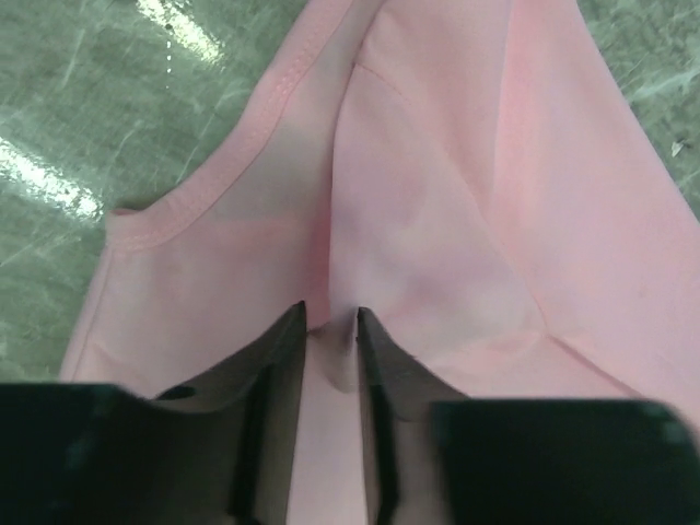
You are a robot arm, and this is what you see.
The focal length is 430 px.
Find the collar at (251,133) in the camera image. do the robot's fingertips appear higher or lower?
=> lower
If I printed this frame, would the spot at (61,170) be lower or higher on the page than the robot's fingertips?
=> higher
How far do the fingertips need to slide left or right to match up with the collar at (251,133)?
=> left: 3.4 centimeters
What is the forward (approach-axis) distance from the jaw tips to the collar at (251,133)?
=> approx. 6.8 centimeters
